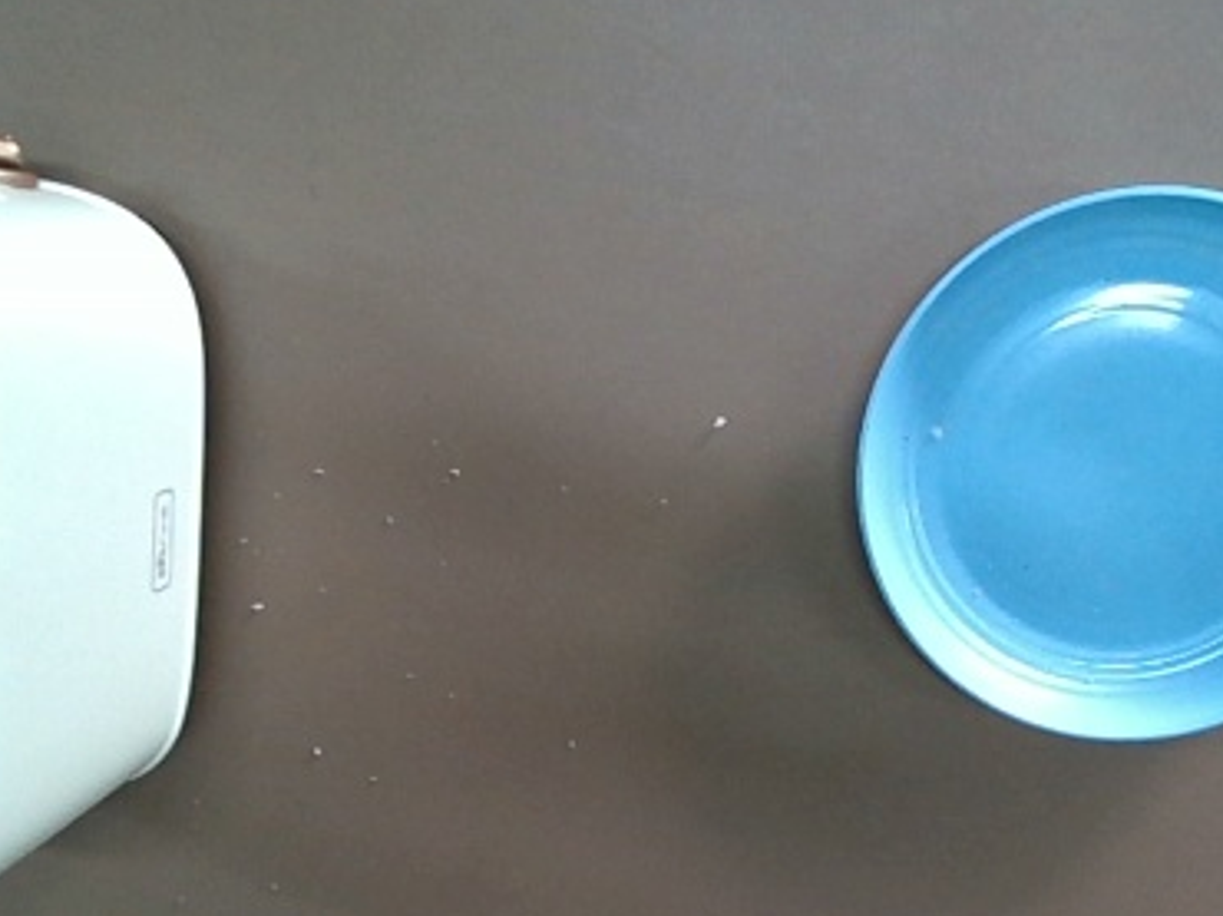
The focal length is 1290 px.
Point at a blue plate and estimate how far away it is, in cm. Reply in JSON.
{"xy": [1145, 458], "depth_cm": 47.0}
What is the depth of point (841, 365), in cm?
47.3
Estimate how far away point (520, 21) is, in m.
0.447
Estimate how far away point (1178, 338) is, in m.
0.457
